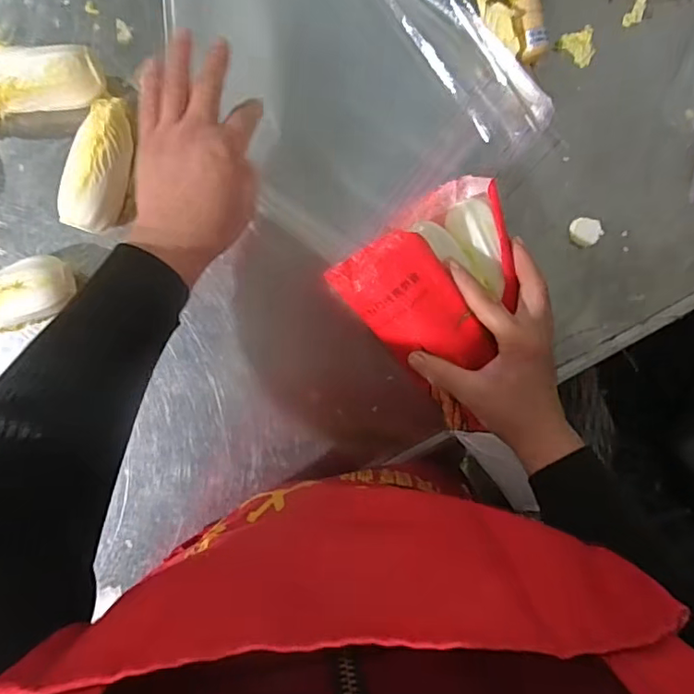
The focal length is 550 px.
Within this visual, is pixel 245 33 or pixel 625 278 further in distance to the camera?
pixel 625 278

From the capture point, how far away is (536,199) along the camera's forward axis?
19.22 inches

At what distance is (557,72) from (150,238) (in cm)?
38.0

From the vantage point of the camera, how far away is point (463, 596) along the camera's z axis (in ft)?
0.712

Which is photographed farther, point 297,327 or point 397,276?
point 297,327

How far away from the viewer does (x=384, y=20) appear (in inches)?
18.47

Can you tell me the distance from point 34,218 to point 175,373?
0.181 meters

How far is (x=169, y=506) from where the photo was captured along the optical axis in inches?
19.74

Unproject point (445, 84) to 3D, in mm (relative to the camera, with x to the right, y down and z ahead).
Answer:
(86, -230, 476)

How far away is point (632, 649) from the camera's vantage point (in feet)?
0.626

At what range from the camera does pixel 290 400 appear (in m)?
0.496

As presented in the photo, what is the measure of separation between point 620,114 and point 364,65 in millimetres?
231

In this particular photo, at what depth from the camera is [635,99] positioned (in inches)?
19.02

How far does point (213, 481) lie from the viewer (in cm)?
50.1

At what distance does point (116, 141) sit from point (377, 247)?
22.7cm

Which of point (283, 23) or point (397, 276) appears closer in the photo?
point (397, 276)

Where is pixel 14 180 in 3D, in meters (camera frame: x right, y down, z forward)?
(-0.285, -0.143, 0.467)

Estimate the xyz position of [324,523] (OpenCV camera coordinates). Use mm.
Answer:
(-12, 94, 295)

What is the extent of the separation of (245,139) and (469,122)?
208 mm

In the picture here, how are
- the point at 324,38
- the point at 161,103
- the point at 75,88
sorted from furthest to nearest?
the point at 324,38 > the point at 75,88 > the point at 161,103

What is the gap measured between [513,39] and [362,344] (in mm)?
283

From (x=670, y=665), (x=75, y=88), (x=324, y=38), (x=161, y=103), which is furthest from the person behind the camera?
(x=324, y=38)

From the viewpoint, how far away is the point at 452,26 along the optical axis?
0.461 metres
